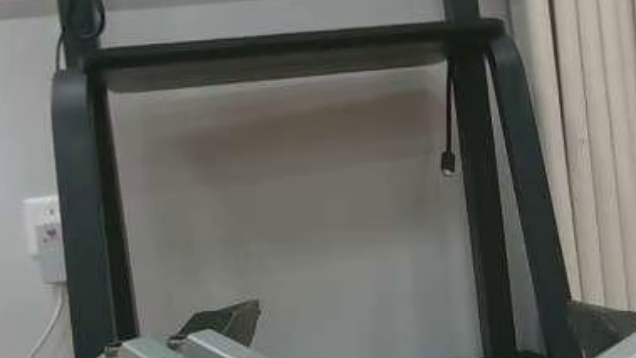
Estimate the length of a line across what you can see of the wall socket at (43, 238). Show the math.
True size ~ 12.1 cm
Endpoints: (40, 197), (48, 282)
Apparent size = sqrt((48 - 40)**2 + (282 - 197)**2) = 85 px
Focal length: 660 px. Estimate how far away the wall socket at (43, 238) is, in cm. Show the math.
Depth = focal length * true size / apparent size = 660 * 12.1 / 85 = 94.0 cm
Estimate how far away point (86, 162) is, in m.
0.693
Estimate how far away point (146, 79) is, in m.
0.774
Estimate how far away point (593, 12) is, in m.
0.948
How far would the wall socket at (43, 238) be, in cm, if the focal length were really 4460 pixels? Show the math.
Depth = focal length * true size / apparent size = 4460 * 12.1 / 85 = 634.9 cm
